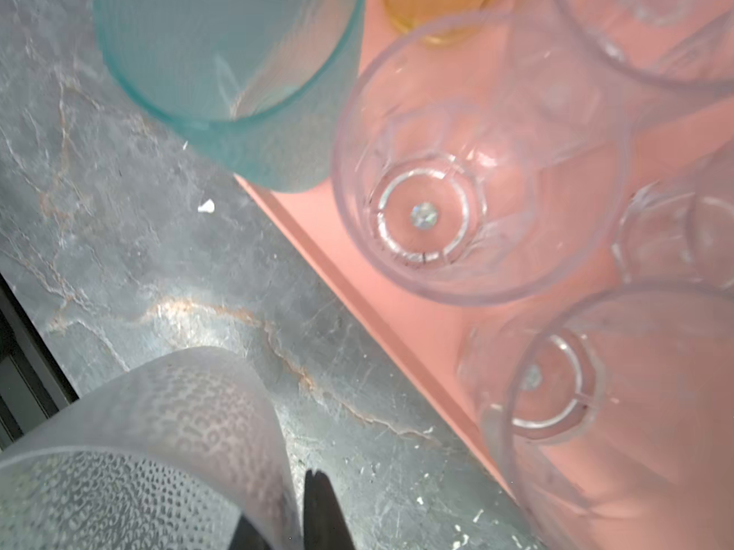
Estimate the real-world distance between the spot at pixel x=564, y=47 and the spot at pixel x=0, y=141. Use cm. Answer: 31.5 centimeters
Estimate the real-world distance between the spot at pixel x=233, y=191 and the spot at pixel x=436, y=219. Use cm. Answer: 11.6 centimeters
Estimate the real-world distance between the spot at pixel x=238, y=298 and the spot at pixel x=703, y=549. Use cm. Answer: 19.9 centimeters
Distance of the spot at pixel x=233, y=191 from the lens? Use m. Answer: 0.213 meters
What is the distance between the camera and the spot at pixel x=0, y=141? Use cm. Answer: 21.0 centimeters
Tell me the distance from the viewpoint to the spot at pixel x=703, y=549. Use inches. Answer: 5.4 inches
